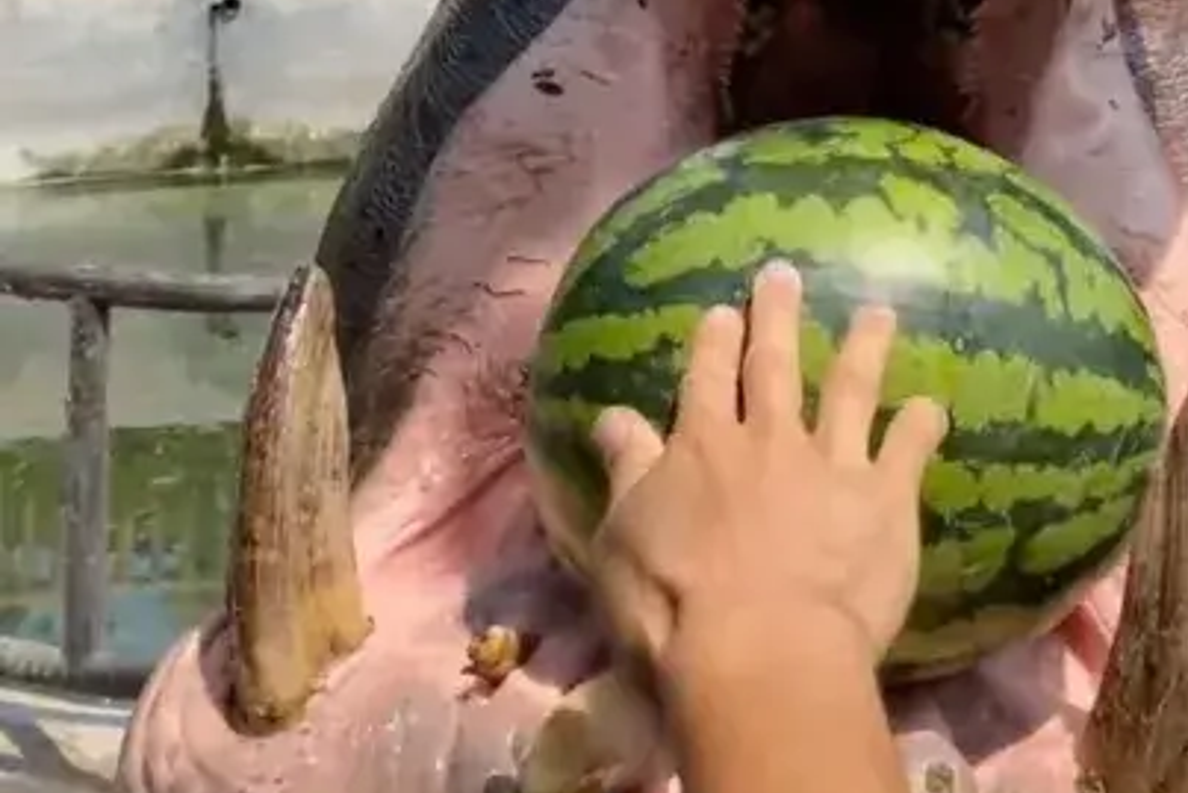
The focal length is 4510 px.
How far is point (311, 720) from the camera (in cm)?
179.4
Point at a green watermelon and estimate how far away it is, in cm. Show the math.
Position in the image: (959, 343)
Endpoints: (588, 237), (1159, 452)
Size in pixels = sqrt((1159 - 588)**2 + (452 - 237)**2) = 610 px
Actual size ~ 25.0 cm
Distance from the camera = focal length * actual size / size in pixels = 4510 * 25.0 / 610 = 184.8 cm
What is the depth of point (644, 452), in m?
1.778
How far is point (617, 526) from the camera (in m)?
1.782
